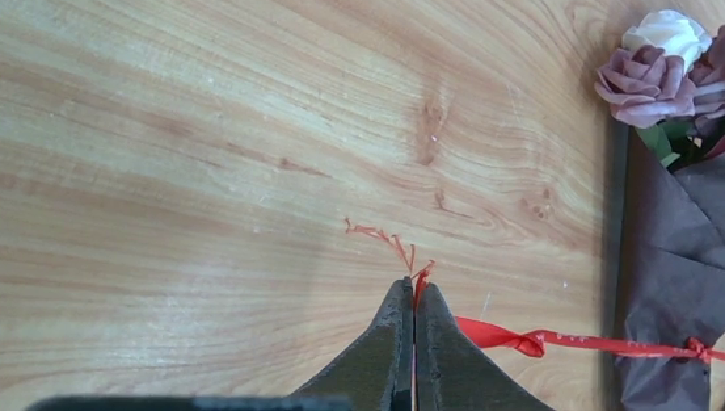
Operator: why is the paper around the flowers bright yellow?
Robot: it isn't yellow, it's a dark grayish color
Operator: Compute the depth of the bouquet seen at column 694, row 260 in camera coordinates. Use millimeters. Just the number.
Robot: 314
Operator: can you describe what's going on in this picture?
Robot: a dark gripper is reaching in from the bottom and pinching the frayed end of a red ribbon over a light wood-grain surface. the ribbon runs to the right, where it's tied around a bouquet in dark wrapping. the bouquet has a white flower and some dusty mauve ones with green leaves.
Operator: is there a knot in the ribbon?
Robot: yes, there is
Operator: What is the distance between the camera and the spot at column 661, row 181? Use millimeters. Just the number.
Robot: 297
